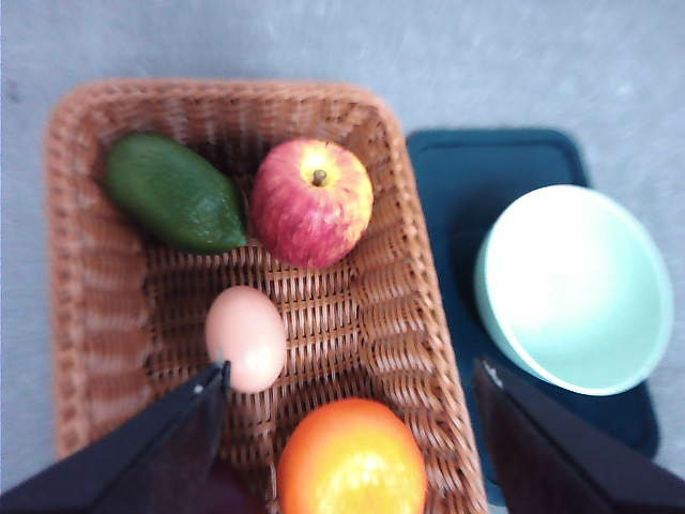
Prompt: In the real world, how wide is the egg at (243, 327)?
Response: 4.3 cm

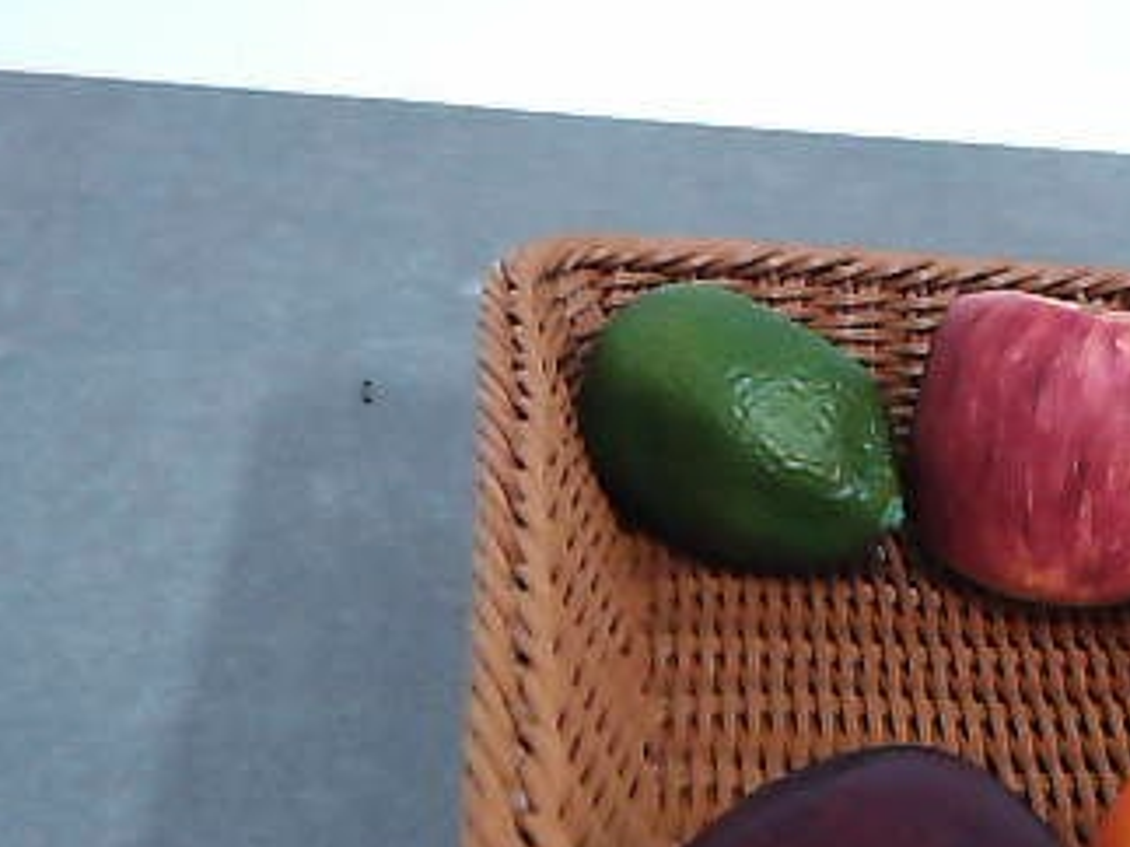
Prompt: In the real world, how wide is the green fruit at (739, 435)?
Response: 5.7 cm

